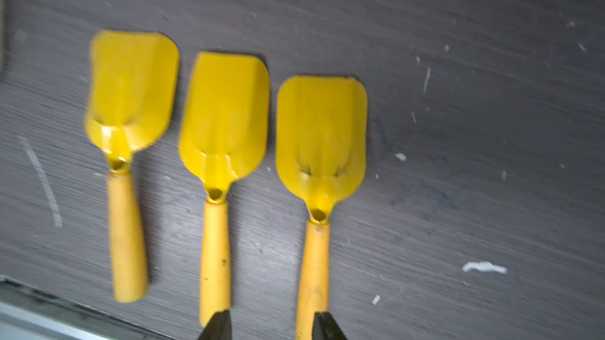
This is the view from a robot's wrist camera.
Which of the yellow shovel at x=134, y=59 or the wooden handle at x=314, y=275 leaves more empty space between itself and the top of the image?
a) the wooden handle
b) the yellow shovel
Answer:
a
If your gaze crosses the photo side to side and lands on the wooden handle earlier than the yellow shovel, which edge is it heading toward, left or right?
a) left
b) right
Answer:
a
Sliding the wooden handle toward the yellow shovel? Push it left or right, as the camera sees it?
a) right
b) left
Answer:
b
